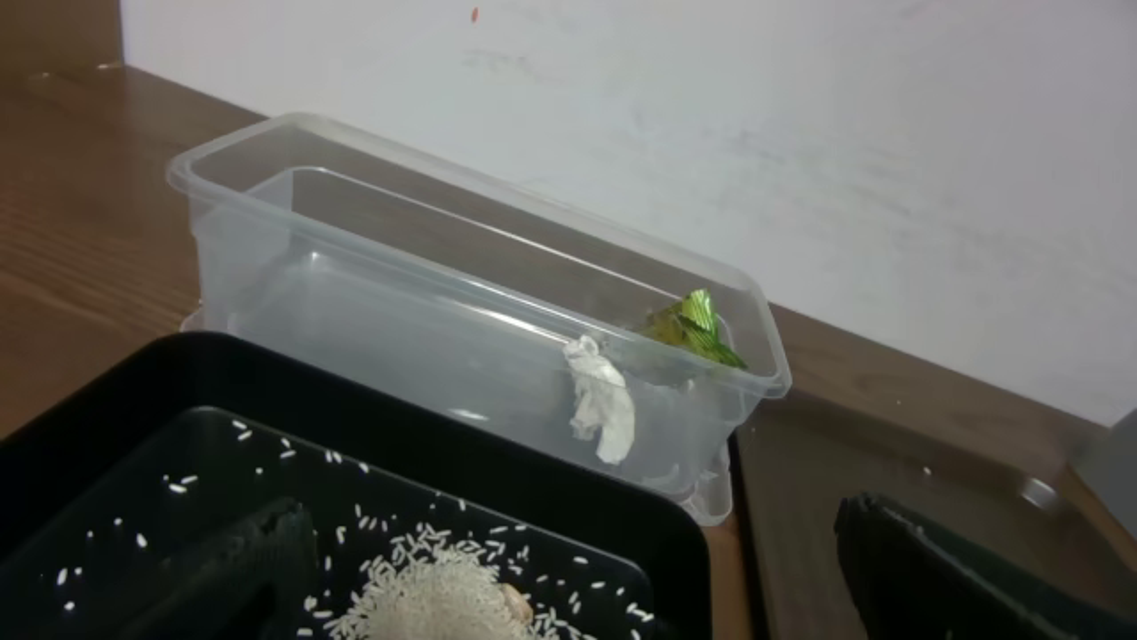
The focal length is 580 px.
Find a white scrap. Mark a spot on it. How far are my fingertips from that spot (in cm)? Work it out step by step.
Where the fingertips would meet: at (568, 525), depth ≈ 9.5 cm
White scrap: at (606, 409), depth ≈ 29.8 cm
Ahead = object depth - fingertip depth = 29.8 - 9.5 = 20.3 cm
Right of the fingertips ≈ 1.8 cm
Down from the fingertips ≈ 1.2 cm
Distance = √(ahead² + right² + down²) = √(20.3² + 1.8² + 1.2²) = 20.4 cm
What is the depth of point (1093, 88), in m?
0.49
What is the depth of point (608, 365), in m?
0.28
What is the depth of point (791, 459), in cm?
39.9
